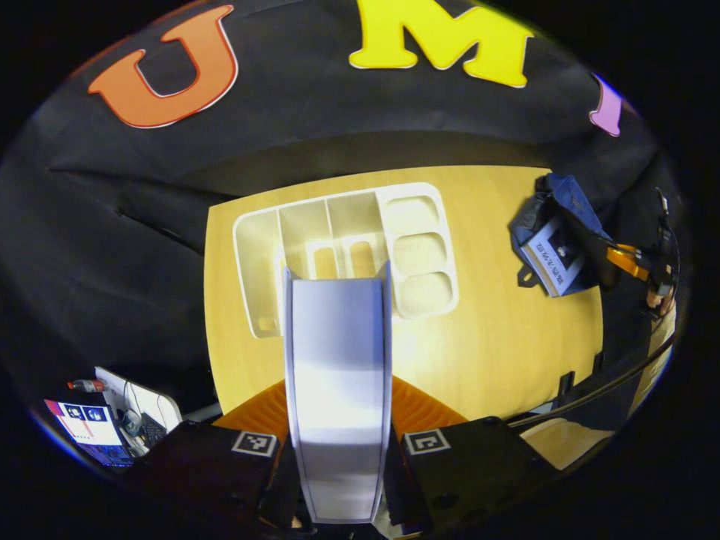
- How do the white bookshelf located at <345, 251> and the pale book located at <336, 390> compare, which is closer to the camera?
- That's the pale book.
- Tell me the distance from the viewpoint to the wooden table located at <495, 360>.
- 44.3 cm.
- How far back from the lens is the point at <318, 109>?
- Depth: 32.4 cm.
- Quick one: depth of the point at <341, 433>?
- Looks like 7.4 cm.
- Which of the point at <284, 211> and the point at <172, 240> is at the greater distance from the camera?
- The point at <172, 240> is deeper.
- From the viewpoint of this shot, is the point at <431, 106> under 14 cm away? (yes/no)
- no
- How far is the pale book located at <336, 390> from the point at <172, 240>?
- Looks like 93.4 cm.
